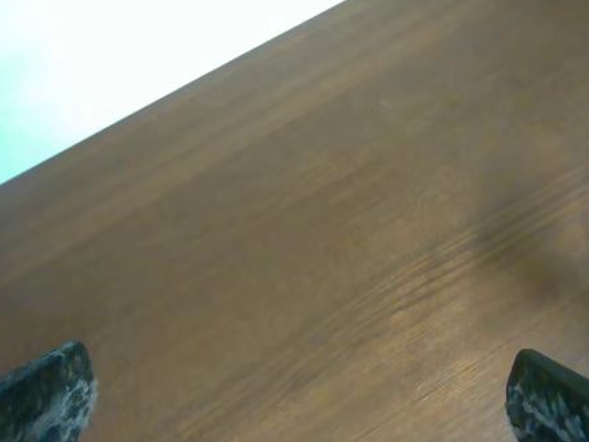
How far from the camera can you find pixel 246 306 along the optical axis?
0.437m

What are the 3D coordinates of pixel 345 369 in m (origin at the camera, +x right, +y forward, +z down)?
(0.046, 0.392, 0.134)

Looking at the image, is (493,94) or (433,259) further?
(493,94)

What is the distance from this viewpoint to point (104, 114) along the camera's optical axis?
1.891 feet

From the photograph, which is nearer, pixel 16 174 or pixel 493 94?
pixel 493 94

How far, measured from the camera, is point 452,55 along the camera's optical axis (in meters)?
0.540

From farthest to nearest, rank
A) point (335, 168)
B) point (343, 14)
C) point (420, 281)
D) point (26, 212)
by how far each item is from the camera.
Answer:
1. point (343, 14)
2. point (26, 212)
3. point (335, 168)
4. point (420, 281)

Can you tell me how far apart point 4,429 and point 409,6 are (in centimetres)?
65.6

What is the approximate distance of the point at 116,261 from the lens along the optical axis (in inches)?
19.31

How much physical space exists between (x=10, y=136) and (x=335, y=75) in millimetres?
412

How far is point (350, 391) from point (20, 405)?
0.347 m

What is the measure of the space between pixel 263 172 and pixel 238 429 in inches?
10.64

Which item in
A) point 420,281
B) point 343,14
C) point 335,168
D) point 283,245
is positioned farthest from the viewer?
point 343,14

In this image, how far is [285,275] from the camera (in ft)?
1.460

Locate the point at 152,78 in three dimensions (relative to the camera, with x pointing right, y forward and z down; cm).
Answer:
(-18.5, 57.1, -18.8)

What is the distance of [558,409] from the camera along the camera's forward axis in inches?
3.06

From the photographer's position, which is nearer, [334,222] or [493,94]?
[334,222]

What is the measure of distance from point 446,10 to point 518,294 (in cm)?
40.0

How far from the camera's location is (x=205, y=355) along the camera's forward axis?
422 millimetres

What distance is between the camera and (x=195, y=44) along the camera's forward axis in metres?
0.564

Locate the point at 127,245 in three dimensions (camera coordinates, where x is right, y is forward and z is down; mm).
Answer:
(-189, 498, 27)

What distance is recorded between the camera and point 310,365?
400 mm

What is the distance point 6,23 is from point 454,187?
493 millimetres
